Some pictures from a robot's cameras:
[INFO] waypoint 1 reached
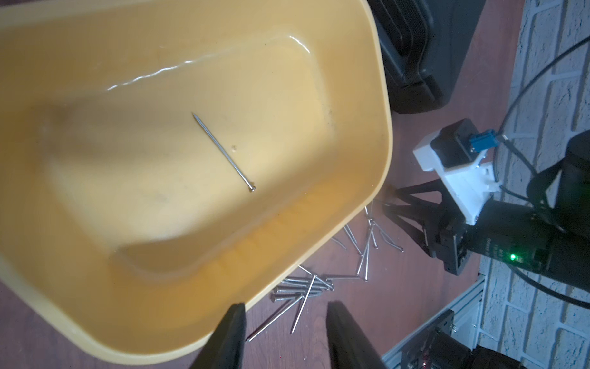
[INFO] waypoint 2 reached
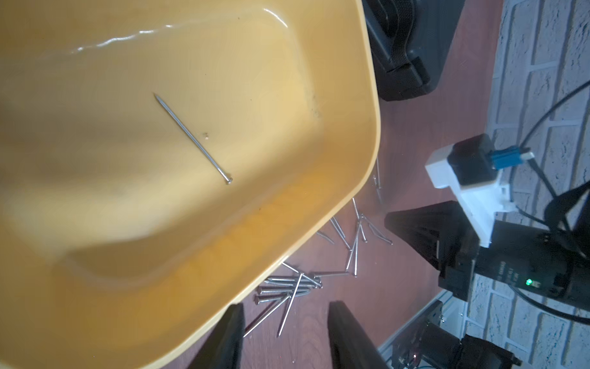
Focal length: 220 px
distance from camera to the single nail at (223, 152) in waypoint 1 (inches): 7.0
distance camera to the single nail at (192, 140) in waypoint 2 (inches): 6.2
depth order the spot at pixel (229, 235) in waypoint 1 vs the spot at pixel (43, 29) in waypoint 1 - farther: spot at pixel (229, 235) in waypoint 1
